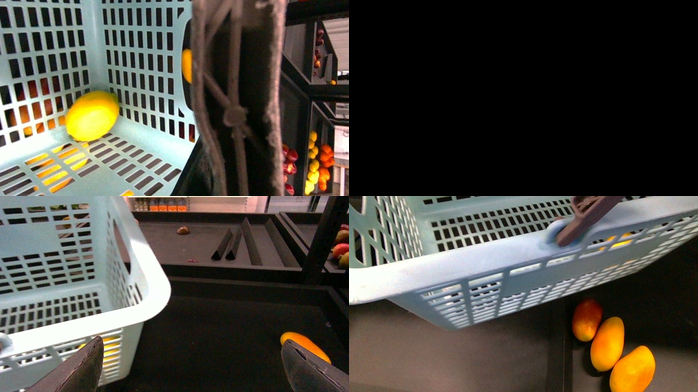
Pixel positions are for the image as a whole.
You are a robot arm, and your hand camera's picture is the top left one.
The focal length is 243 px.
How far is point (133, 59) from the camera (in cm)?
30.7
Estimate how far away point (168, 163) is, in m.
0.298
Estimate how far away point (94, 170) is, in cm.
27.2
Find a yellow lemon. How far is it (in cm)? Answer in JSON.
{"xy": [92, 115], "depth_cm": 30.0}
